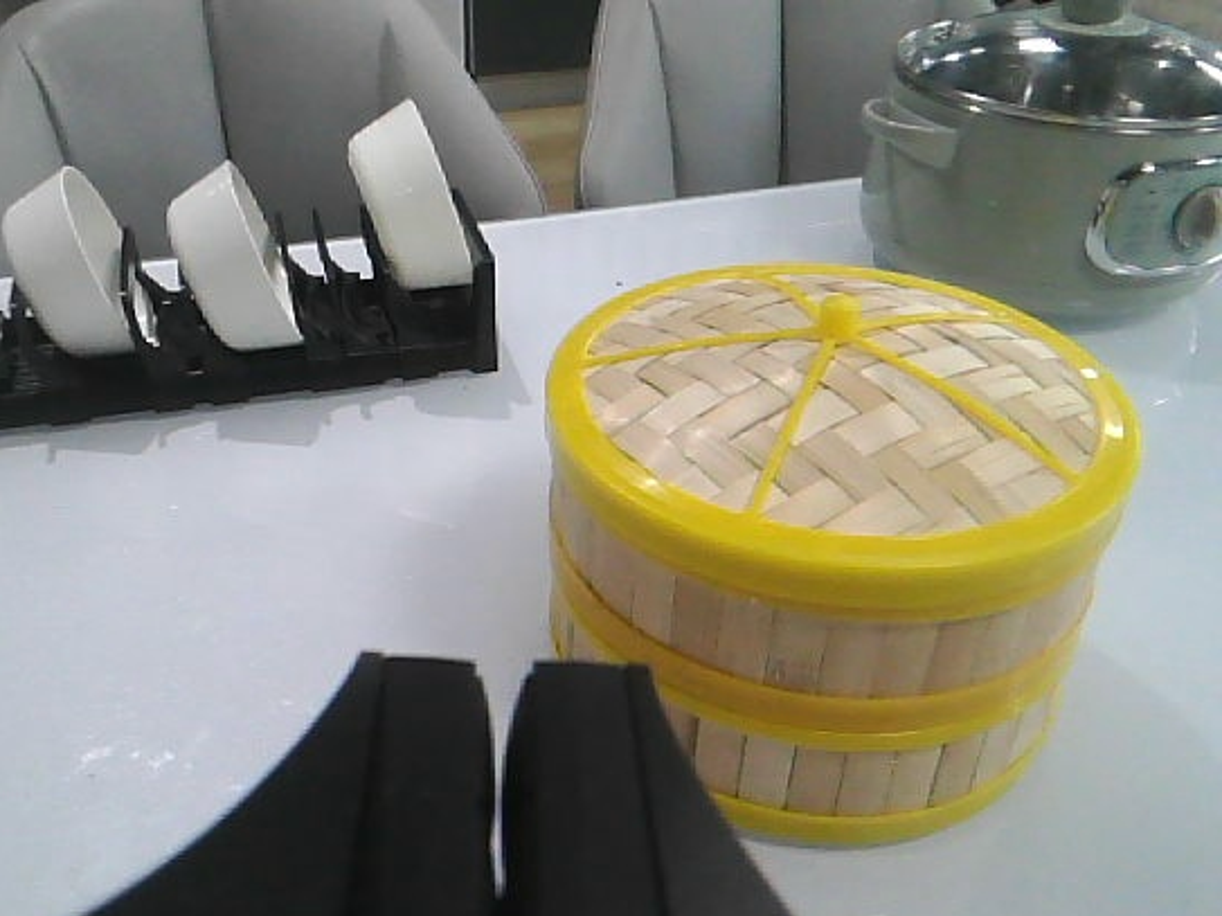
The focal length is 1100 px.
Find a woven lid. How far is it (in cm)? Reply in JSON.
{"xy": [820, 437], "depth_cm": 38.2}
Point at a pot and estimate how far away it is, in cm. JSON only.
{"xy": [1045, 174], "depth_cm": 68.5}
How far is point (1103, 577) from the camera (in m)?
0.545
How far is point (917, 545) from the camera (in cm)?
35.2
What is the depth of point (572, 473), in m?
0.405
